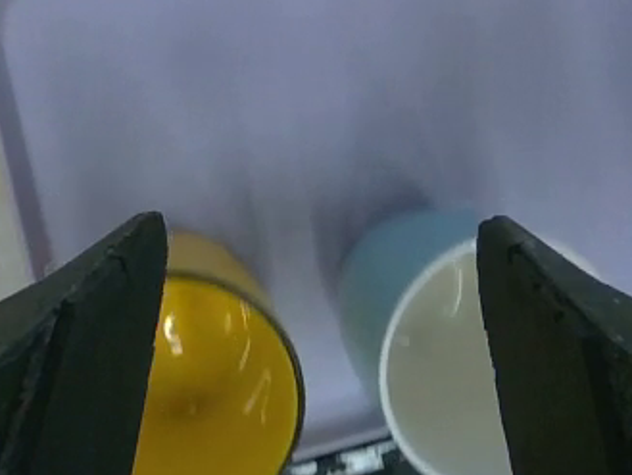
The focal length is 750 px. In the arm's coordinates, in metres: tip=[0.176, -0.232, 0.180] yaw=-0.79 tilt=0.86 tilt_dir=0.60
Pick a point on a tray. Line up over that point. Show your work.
Tray: at (285, 81)
Where the gripper would land: (247, 174)
Gap right in the image ~ 0.015 m
Gap up in the image ~ 0.038 m
Image right, in the arm's axes = (cos(yaw), sin(yaw)) = (cos(-0.79), sin(-0.79)) = (0.704, -0.710)
Image up, in the arm's axes = (-sin(yaw), cos(yaw)) = (0.710, 0.704)
Move = gap right * image right + gap up * image up = 0.015 * (0.704, -0.710) + 0.038 * (0.710, 0.704) = (0.038, 0.016) m
New position = tip + move = (0.176, -0.232) + (0.038, 0.016) = (0.214, -0.216) m
Distance to move = sqrt(0.038**2 + 0.016**2) = 0.041 m
Already lined up (within 0.02 m)? 0.041 >= 0.02, so no
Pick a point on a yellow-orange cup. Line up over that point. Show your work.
Yellow-orange cup: at (225, 389)
Where the gripper would land: (247, 174)
Gap right in the image ~ -0.011 m
Gap up in the image ~ -0.086 m
Image right, in the arm's axes = (cos(yaw), sin(yaw)) = (cos(-0.79), sin(-0.79)) = (0.704, -0.710)
Image up, in the arm's axes = (-sin(yaw), cos(yaw)) = (0.710, 0.704)
Move = gap right * image right + gap up * image up = -0.011 * (0.704, -0.710) + (-0.086) * (0.710, 0.704) = (-0.069, -0.053) m
New position = tip + move = (0.176, -0.232) + (-0.069, -0.053) = (0.107, -0.285) m
Distance to move = sqrt((-0.069)**2 + (-0.053)**2) = 0.087 m
Already lined up (within 0.02 m)? 0.087 >= 0.02, so no
